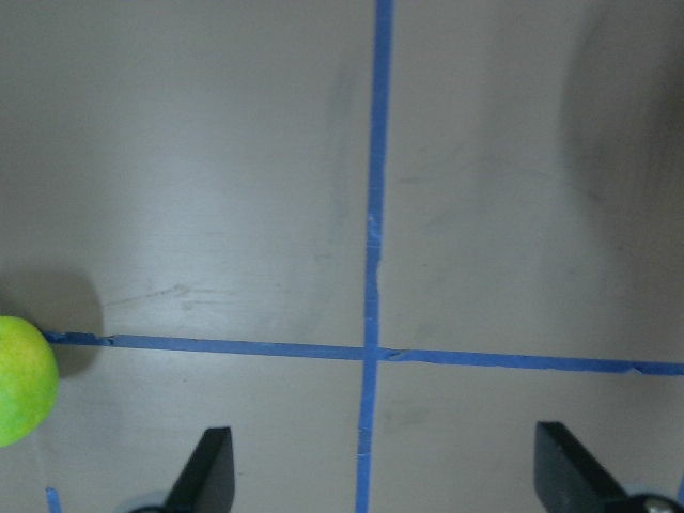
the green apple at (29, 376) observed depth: 30 centimetres
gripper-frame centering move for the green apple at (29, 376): 20 centimetres to the left, 3 centimetres down
